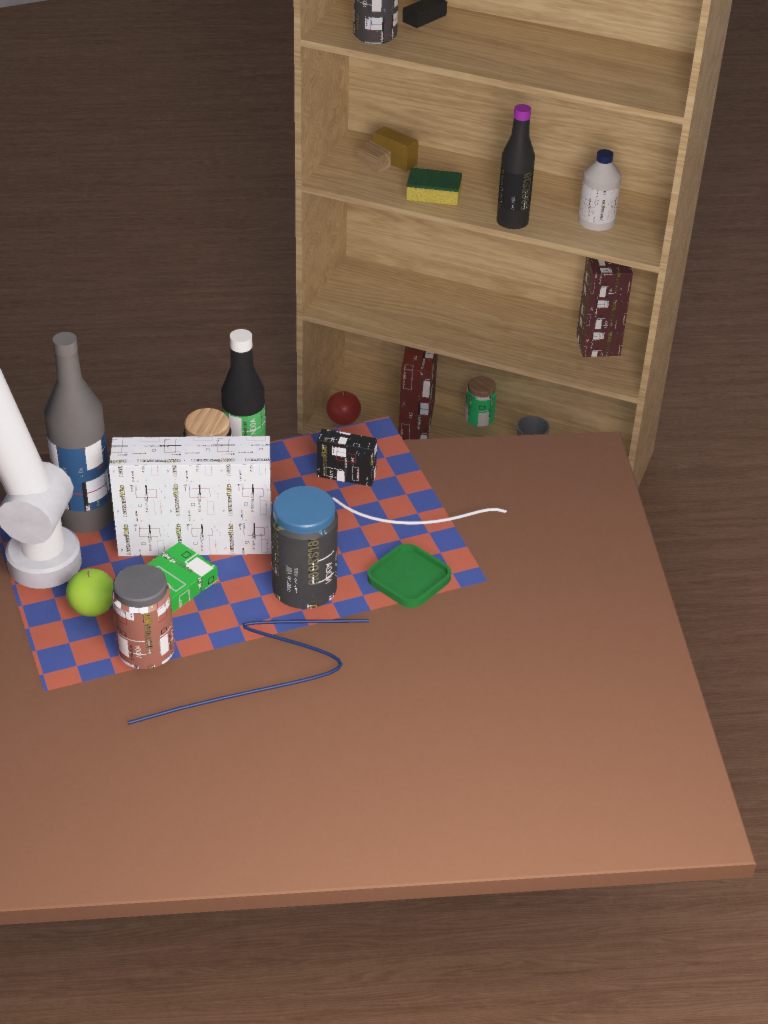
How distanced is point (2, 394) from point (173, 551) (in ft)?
1.079

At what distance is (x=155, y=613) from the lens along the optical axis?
2.055m

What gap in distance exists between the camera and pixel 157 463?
2172mm

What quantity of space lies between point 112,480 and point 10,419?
16.9cm

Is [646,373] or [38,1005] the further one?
[646,373]

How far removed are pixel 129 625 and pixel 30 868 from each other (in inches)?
12.80

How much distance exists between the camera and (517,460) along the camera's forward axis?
2448 mm

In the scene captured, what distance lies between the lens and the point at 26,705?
207.1 cm

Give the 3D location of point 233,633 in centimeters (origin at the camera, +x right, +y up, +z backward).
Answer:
(-19.5, -15.7, -217.0)

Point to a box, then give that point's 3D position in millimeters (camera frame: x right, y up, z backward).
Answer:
[191,494], at (-253, 23, -2204)

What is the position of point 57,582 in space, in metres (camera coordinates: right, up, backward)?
(-0.432, -0.093, -2.217)

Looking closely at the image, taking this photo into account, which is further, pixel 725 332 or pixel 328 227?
pixel 725 332

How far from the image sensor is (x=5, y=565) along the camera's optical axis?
225.4 cm

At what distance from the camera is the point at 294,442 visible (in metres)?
2.463

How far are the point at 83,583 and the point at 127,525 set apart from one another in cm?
12.0

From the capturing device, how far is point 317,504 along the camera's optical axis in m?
2.137

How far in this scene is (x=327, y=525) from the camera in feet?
6.969

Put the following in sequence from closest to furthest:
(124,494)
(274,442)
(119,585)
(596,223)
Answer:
(119,585), (124,494), (274,442), (596,223)
